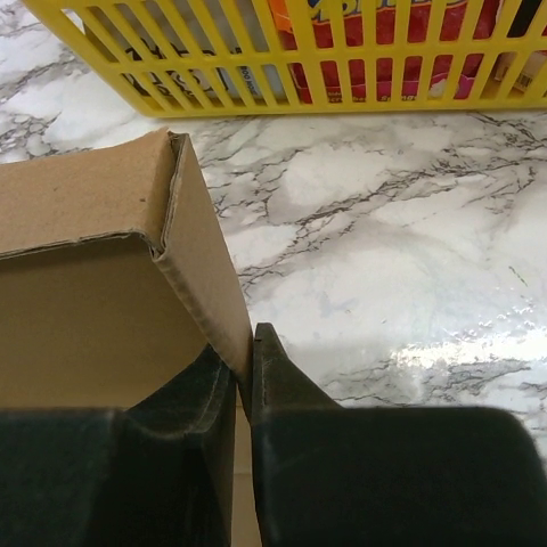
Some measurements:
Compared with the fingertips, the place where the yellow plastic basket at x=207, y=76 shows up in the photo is higher.
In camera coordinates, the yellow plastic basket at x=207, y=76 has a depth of 0.255 m.
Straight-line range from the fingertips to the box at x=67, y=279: 0.059 m.
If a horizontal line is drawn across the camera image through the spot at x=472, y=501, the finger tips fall above it.
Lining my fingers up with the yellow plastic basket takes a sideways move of 0.027 m left.
